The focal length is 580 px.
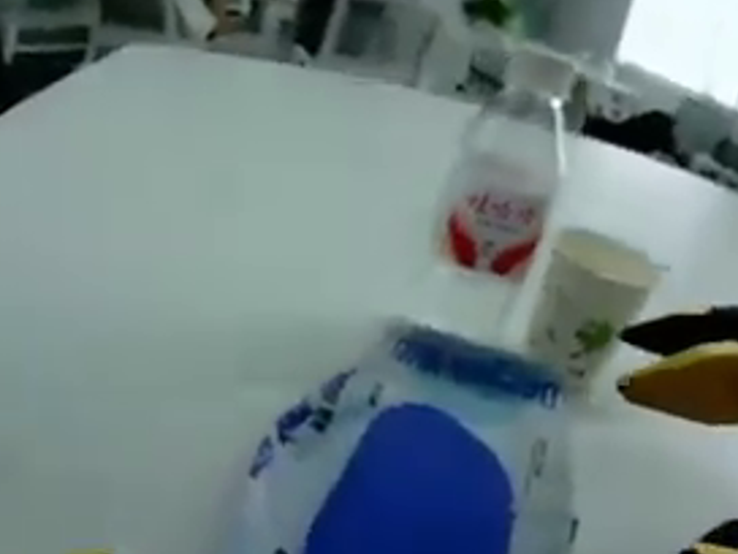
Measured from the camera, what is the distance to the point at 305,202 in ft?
1.542

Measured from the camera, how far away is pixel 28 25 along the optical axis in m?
2.196

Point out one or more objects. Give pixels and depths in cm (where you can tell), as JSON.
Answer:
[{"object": "clear plastic packet", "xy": [394, 530]}, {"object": "white table", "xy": [1, 327], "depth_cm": 25.6}, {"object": "small bottle", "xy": [503, 191], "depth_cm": 26.4}, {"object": "paper cup", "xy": [590, 300], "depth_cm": 28.8}]

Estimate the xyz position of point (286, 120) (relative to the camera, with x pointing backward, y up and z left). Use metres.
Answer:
(-0.666, 0.186, 0.098)

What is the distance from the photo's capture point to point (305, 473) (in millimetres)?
220

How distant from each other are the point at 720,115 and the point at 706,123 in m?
0.093

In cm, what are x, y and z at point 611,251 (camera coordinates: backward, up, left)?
(-32.2, 1.7, -14.4)

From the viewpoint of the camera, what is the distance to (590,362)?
0.308 meters

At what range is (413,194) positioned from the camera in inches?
21.40

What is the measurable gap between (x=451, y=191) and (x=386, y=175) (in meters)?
0.300

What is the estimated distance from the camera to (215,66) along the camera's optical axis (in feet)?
2.861

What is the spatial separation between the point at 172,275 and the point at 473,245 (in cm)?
17.8

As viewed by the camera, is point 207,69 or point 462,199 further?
point 207,69

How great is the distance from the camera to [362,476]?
0.221 metres

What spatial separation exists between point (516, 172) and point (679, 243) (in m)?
0.509

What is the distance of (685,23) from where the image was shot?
3.316m

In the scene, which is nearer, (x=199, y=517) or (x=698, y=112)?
(x=199, y=517)

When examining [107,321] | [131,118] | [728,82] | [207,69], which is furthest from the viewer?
[728,82]
